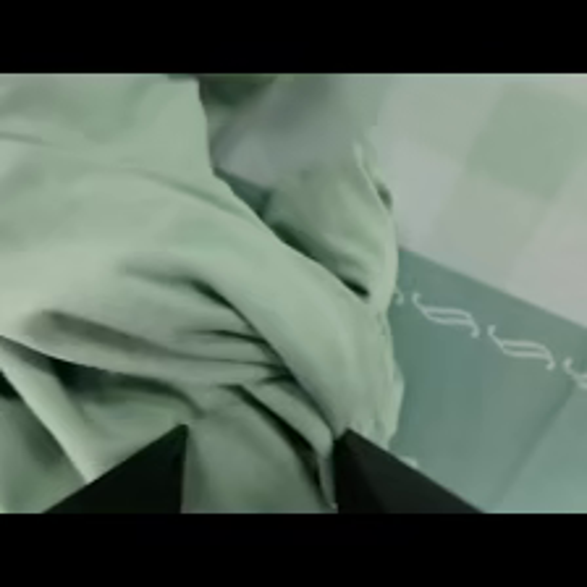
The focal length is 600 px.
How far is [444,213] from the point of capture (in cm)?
25.4

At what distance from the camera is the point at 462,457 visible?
0.282 m

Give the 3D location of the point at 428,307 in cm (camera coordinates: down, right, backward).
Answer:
(-0.8, 7.7, -26.6)

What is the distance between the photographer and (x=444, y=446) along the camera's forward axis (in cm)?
28.2

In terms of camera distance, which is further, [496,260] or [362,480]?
[496,260]

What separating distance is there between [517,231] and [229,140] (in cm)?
12.7

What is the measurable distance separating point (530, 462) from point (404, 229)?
0.123 meters

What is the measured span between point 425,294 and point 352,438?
0.351 ft

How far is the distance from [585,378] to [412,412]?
0.245 feet

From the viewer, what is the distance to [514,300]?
26.0 centimetres

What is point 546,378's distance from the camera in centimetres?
26.6

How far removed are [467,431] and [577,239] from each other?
0.314 ft

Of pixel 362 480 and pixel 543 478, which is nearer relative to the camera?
pixel 362 480

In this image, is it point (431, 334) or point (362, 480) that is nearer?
point (362, 480)

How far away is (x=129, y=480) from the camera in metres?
0.147

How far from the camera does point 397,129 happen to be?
248 mm

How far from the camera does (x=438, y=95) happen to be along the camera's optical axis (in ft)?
0.797

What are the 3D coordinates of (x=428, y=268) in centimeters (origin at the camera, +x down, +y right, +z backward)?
(-2.5, 7.6, -26.2)

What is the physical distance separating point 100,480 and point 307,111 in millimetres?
171

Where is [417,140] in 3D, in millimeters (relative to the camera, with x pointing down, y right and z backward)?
(-77, 67, -248)

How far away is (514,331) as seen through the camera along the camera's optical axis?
10.38 inches
